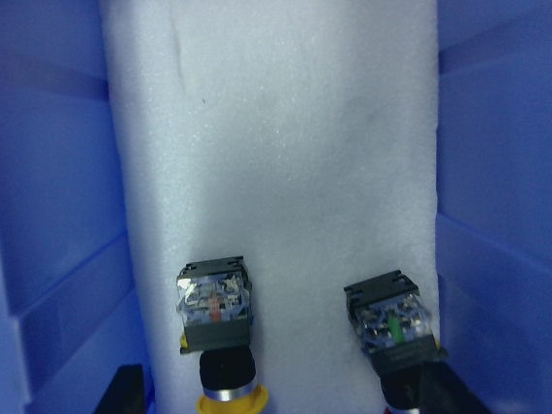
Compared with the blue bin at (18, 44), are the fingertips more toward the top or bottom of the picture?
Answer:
bottom
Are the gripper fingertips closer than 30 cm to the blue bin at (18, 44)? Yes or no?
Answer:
yes
